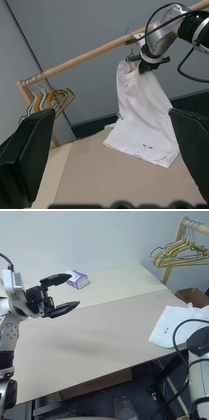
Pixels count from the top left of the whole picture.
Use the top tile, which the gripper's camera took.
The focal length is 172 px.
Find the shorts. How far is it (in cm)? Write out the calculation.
Position in the image: (141, 118)
Endpoints: (138, 157), (155, 76)
Size in the image = sqrt((155 - 138)^2 + (157 - 76)^2) = 83 px
Real size: about 26.5 cm
Depth = focal length * real size / size in the image = 172 * 26.5 / 83 = 54.9 cm
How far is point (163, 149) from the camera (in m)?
0.470
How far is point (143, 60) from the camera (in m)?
0.504
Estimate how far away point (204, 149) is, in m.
0.071
